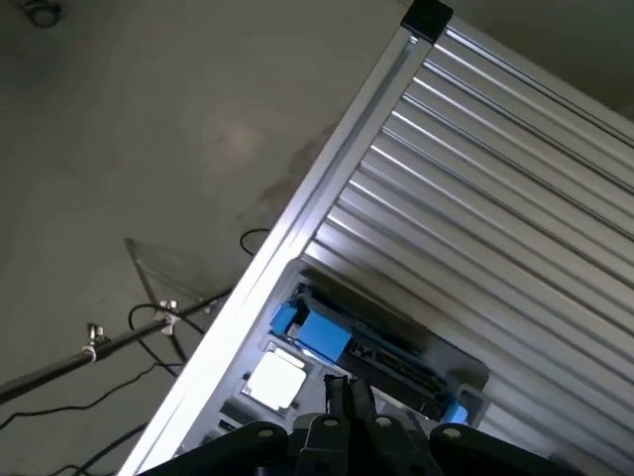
**Question:** Let me know the depth of pixel (180,333). In mm, please. Just the number.
**Answer:** 1158

**Question:** Q: distance between pixel (593,261) and pixel (160,91), in mm? Just the number.
**Answer:** 1270

**Question:** How far off is pixel (604,260) from whoever took this picture, in mm? Just the number.
**Answer:** 371

**Question:** Which object lies further away from the lens, pixel (160,91) or pixel (620,364)?
**Answer:** pixel (160,91)

**Question:** Give me the depth of pixel (236,154). In mm, please. Just the number.
**Answer:** 1230

**Question:** Camera-to-pixel (593,261) range, in mm? Just the number.
**Answer:** 372

